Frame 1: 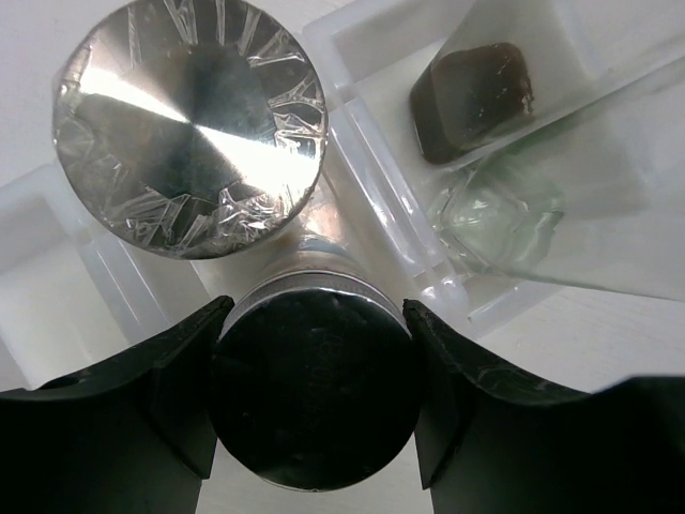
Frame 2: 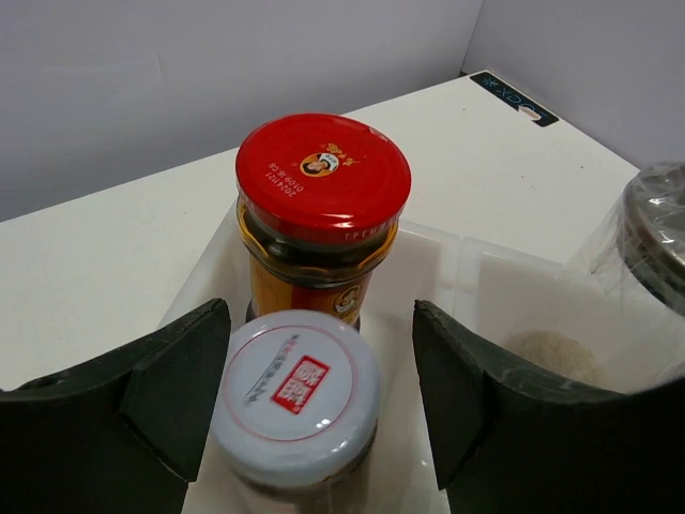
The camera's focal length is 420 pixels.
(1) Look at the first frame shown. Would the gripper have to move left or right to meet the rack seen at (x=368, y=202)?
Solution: Should be right.
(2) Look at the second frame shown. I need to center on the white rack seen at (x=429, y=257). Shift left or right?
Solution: That's right.
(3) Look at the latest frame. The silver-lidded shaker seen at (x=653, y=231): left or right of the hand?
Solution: Right!
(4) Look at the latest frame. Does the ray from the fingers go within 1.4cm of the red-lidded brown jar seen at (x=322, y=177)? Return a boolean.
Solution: False
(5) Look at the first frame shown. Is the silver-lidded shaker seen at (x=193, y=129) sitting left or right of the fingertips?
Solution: Going by the photo, left.
